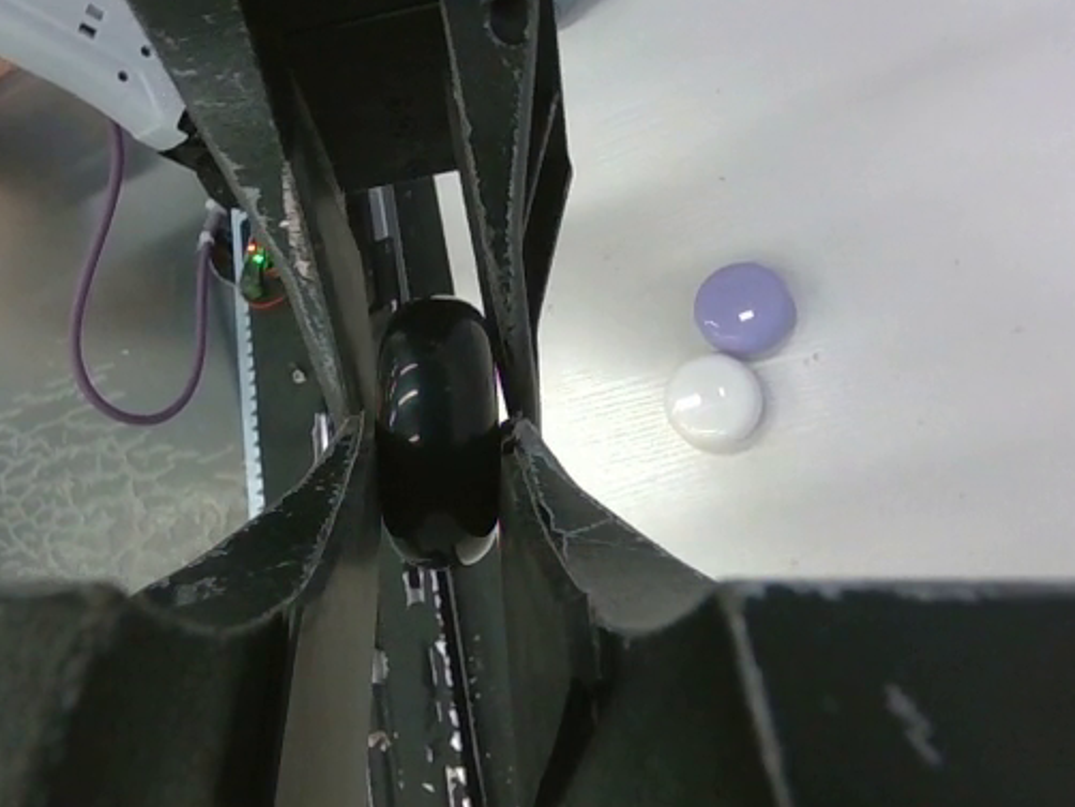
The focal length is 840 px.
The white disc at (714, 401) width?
0.048 m.
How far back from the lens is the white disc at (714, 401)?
0.427 m.
